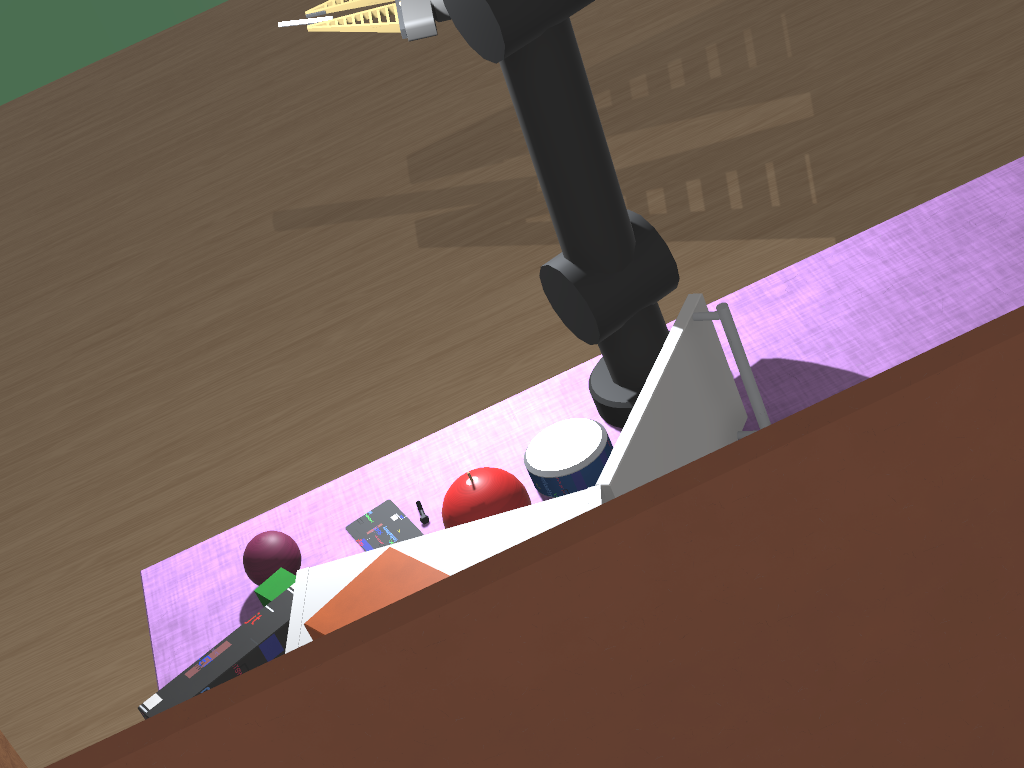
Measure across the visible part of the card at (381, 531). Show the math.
Physical size ≈ 5.3 cm
Edge pixels: (361, 545), (406, 516)
Apparent size = √((406 − 361)² + (545 − 516)²) = 54 px
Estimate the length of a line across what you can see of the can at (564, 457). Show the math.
Physical size ≈ 8.3 cm
Edge pixels: (529, 473), (609, 439)
Apparent size = √((609 − 529)² + (473 − 439)²) = 87 px
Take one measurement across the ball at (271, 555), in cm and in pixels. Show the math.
Physical size ≈ 5.6 cm
Edge pixels: (243, 563), (298, 548)
Apparent size = √((298 − 243)² + (563 − 548)²) = 57 px
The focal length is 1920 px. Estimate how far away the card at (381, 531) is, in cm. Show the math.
Distance from the camera = focal length × physical size / apparent size = 1920 × 5.3 / 54 = 188.4 cm
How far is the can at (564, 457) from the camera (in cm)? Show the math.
Distance from the camera = focal length × physical size / apparent size = 1920 × 8.3 / 87 = 183.2 cm
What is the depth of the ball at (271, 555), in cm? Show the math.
Distance from the camera = focal length × physical size / apparent size = 1920 × 5.6 / 57 = 188.6 cm
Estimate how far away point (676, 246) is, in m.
3.89
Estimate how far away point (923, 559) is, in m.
1.02
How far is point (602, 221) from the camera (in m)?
1.75
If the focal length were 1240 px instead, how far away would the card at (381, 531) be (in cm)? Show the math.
Distance from the camera = focal length × physical size / apparent size = 1240 × 5.3 / 54 = 121.7 cm
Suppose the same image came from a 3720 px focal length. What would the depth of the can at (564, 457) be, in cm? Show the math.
Distance from the camera = focal length × physical size / apparent size = 3720 × 8.3 / 87 = 354.9 cm
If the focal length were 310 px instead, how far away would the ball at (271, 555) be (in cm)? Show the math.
Distance from the camera = focal length × physical size / apparent size = 310 × 5.6 / 57 = 30.5 cm
